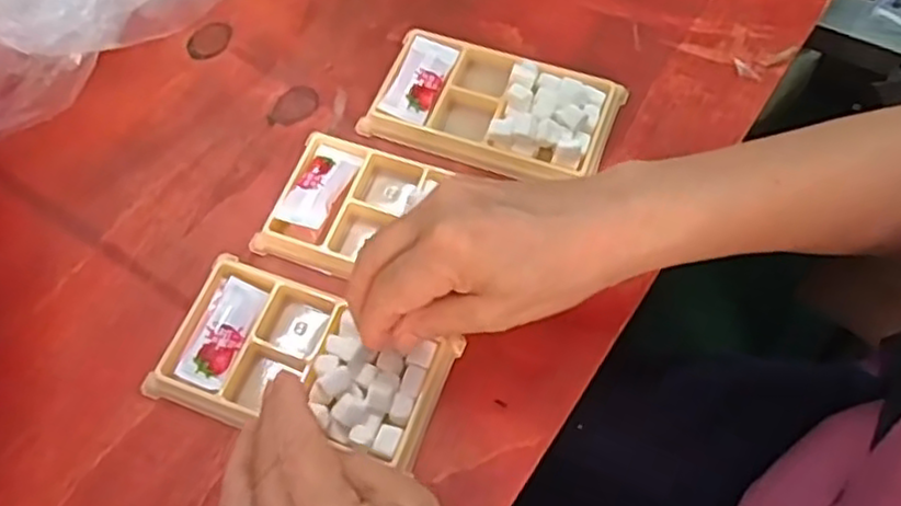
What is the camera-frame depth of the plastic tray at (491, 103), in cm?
43.0
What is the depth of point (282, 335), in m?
0.352
